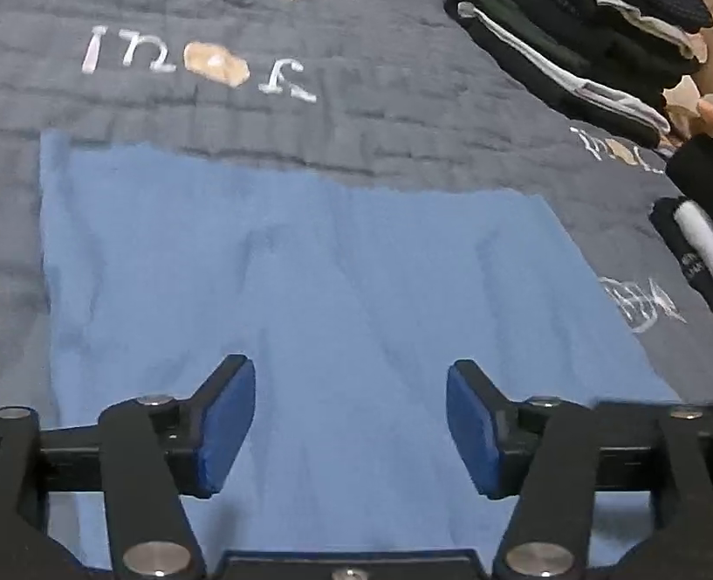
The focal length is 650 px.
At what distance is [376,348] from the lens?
0.969 feet

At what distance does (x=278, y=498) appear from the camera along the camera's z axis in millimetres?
215

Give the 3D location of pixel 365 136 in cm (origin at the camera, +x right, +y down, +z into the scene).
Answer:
(0.7, -12.3, 51.5)

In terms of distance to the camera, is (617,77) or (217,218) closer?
(217,218)

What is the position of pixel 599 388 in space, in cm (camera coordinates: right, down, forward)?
(14.5, 6.1, 37.2)

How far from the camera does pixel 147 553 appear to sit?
0.215 feet

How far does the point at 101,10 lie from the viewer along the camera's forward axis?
47.9cm

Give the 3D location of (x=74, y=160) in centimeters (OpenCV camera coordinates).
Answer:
(-15.6, -6.9, 33.3)

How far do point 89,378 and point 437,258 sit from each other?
0.776 feet

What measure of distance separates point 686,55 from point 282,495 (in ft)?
3.122

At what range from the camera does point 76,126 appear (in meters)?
0.357

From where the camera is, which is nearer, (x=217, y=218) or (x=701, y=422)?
(x=701, y=422)

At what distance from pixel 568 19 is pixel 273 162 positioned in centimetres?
59.2

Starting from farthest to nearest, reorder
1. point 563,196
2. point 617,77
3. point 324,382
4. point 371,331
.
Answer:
point 617,77
point 563,196
point 371,331
point 324,382

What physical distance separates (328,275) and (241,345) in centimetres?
7.2

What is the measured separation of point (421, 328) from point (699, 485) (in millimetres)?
268

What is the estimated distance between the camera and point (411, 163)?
516 mm

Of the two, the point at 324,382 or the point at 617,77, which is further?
the point at 617,77

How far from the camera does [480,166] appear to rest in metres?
0.561

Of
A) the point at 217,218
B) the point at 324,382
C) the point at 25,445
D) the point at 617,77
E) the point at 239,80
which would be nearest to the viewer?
the point at 25,445

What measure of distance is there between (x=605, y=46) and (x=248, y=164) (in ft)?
1.961

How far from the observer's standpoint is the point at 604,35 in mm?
787

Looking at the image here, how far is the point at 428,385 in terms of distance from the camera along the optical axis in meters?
0.299
